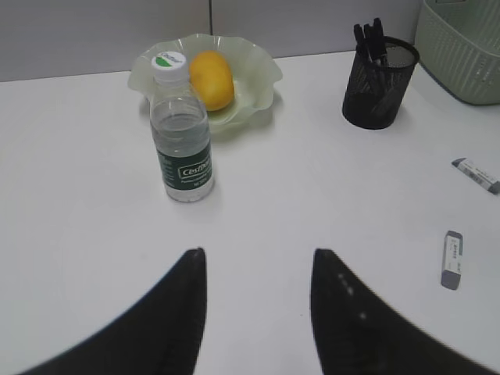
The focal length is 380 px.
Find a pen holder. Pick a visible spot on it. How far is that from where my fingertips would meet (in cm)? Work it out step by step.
Where the fingertips would meet: at (256, 274), depth ≈ 12.0 cm
Pen holder: at (379, 89), depth ≈ 48.0 cm
Forward = object depth - fingertip depth = 48.0 - 12.0 = 36.0 cm
Right of the fingertips ≈ 15.9 cm
Down from the fingertips ≈ -13.7 cm
Straight-line distance = sqrt(forward^2 + right^2 + down^2) = sqrt(36.0^2 + 15.9^2 + (-13.7)^2) = 41.7 cm
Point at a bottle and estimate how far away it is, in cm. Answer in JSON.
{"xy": [181, 133], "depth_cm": 34.8}
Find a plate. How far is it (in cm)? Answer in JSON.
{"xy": [262, 74], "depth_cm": 53.9}
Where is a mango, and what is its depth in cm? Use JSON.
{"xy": [212, 78], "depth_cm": 51.0}
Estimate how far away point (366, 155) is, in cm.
48.3
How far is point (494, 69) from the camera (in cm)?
51.2
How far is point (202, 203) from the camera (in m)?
0.418
